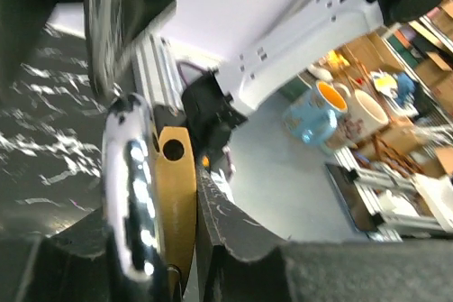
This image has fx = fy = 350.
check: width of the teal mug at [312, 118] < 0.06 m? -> no
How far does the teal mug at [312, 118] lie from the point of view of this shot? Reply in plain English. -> Relative to the camera, the teal mug at [312, 118] sits at a depth of 74.8 cm.
